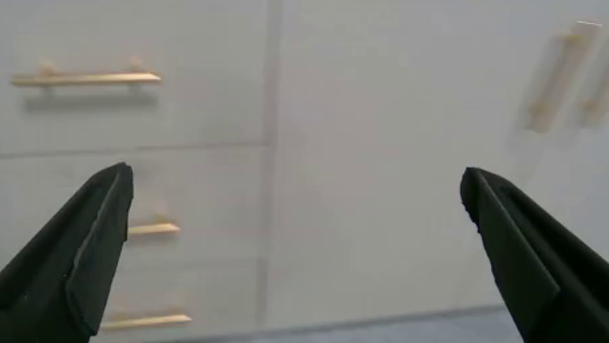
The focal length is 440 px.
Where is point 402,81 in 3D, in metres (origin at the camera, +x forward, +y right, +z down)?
(0.563, 0.121, -0.113)

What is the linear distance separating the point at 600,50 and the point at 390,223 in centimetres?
37.2

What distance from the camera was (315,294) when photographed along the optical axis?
0.82m

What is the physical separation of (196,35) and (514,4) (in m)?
0.37

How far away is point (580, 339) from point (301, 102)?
48.0 cm

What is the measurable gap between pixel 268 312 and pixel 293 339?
0.517 ft

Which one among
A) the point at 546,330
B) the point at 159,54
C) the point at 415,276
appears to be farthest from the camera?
the point at 415,276

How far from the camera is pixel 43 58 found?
1.437 feet

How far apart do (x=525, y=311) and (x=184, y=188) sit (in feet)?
1.74

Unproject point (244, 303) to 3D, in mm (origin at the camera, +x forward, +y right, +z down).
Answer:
(788, -114, 245)

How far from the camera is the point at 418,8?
50.4 centimetres

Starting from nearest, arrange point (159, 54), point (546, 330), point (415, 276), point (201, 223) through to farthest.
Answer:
point (546, 330)
point (159, 54)
point (201, 223)
point (415, 276)

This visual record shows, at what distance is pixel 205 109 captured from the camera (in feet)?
1.71

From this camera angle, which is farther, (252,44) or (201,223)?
(201,223)

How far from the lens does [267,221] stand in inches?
26.20

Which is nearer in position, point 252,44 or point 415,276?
point 252,44

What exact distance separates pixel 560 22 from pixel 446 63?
5.74 inches

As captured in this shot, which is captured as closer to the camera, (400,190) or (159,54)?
(159,54)

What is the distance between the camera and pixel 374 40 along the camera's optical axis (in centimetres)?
51.7

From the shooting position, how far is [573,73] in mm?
620

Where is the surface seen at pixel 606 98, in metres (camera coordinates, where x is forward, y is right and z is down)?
(0.665, 0.435, -0.105)

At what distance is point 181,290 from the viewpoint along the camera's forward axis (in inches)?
28.45

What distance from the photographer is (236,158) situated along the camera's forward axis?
57.7 centimetres
